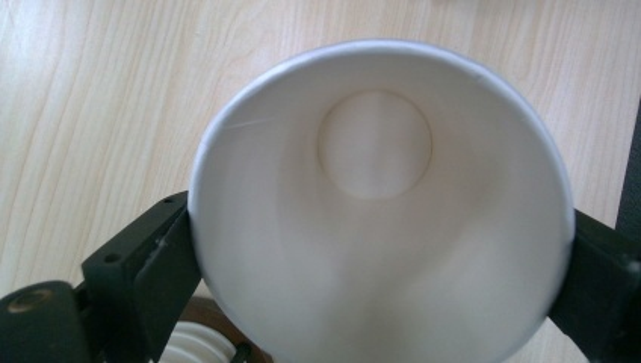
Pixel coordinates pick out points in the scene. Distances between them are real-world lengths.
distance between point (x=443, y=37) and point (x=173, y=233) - 21 centimeters
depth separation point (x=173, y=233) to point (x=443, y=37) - 14 centimeters
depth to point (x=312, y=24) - 21 centimeters
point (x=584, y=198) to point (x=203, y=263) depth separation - 12 centimeters
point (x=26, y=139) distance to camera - 21 centimeters
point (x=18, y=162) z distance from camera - 21 centimeters
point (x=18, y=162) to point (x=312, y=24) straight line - 21 centimeters
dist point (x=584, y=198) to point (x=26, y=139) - 36 centimeters
